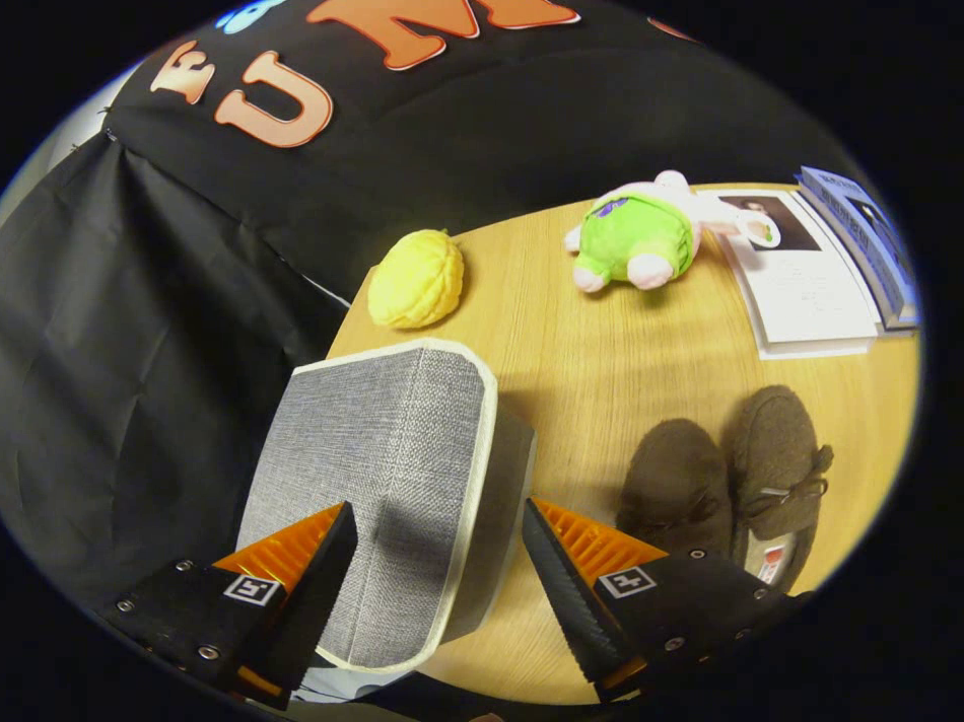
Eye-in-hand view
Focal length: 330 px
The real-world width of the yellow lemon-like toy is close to 13 cm.
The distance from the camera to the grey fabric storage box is 15 cm.
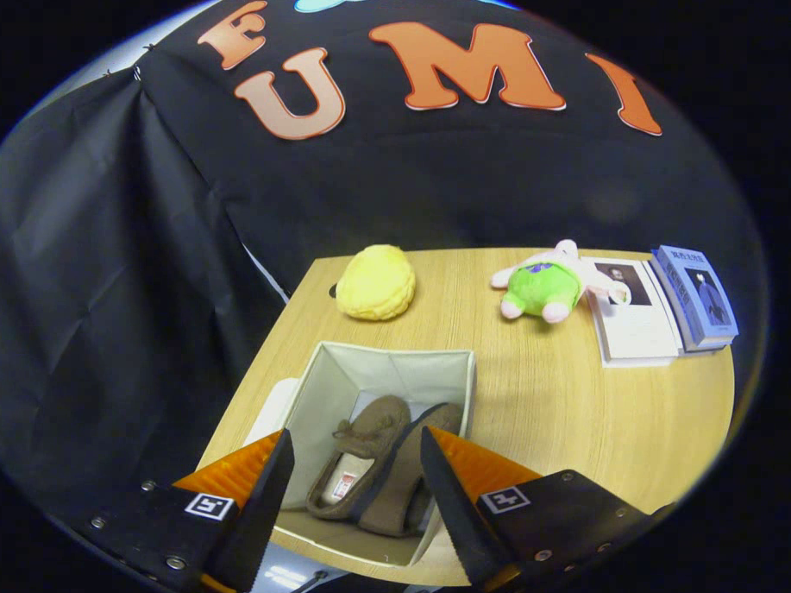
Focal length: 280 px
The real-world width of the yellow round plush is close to 15 cm.
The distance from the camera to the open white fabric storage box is 31 cm.
